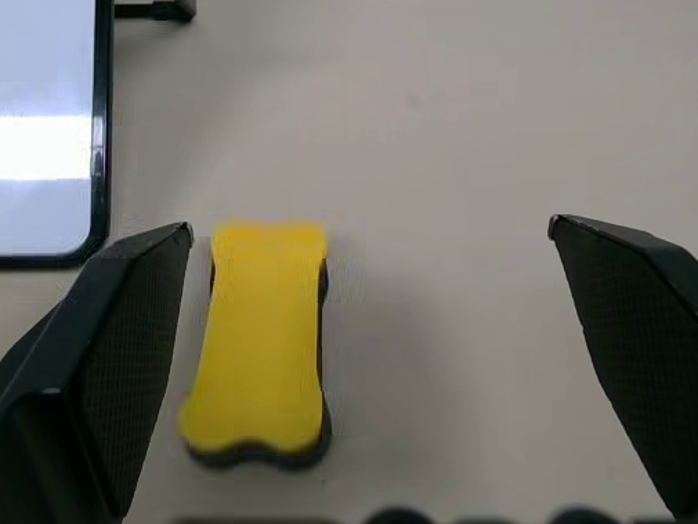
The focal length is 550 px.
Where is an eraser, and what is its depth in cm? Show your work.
Pixel: (256, 336)
Opposite edges: (255, 224), (255, 459)
Span in pixels = 459 − 224 = 235 px
True span ≈ 6.3 cm
Distance from the camera = focal length × true span ÷ span in pixels = 550 × 6.3 ÷ 235 = 14.7 cm
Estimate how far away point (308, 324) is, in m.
0.14
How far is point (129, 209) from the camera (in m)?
0.18
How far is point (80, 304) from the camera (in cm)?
6.7
